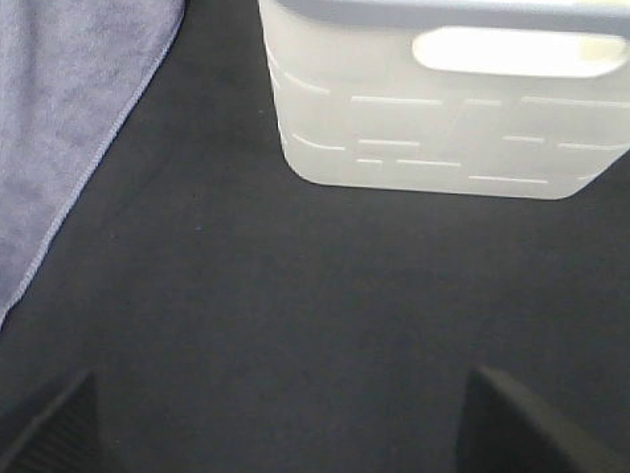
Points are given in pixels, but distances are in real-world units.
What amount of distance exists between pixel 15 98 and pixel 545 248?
0.40 meters

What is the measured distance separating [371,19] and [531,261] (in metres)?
0.24

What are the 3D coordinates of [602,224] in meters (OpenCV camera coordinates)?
(0.196, -0.008, 0.468)

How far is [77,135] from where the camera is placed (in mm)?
477

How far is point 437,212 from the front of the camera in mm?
467

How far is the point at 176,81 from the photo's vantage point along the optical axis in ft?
1.63

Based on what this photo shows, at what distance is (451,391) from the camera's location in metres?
0.42

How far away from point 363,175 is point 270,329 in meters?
0.12

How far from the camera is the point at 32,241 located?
0.45 metres

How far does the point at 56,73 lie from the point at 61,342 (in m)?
0.21

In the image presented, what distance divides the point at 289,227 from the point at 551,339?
18.6 cm

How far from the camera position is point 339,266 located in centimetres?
44.9

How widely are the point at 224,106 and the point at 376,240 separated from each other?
0.498ft

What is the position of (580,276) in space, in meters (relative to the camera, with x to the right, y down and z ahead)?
(0.176, 0.027, 0.454)

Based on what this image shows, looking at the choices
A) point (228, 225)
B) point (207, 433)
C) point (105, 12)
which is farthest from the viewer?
point (105, 12)

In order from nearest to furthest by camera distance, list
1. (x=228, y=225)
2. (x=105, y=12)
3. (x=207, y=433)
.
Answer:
1. (x=207, y=433)
2. (x=228, y=225)
3. (x=105, y=12)

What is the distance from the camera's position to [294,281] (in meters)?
0.44

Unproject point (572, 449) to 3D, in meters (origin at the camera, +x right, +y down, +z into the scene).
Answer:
(0.034, 0.028, 0.091)

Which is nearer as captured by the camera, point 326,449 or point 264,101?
point 326,449

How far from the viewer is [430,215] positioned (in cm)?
46.6

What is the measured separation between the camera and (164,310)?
0.43 metres

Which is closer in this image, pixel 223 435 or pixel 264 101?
pixel 223 435
